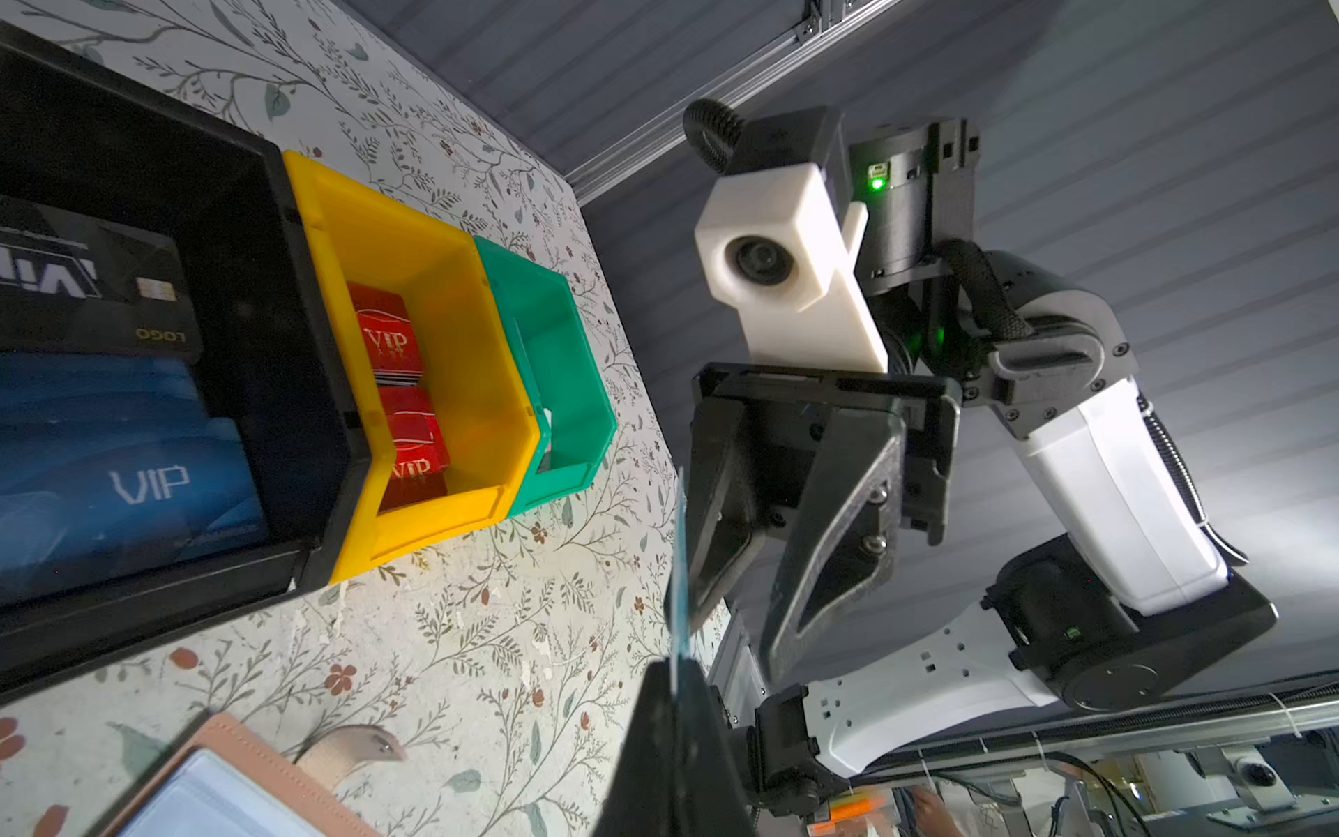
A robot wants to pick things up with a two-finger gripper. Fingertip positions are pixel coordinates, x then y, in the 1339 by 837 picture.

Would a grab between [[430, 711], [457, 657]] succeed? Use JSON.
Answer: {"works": false, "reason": "misses"}

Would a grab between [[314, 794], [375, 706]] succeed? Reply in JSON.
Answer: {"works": true}

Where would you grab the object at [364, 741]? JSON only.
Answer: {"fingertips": [[327, 790], [373, 716]]}

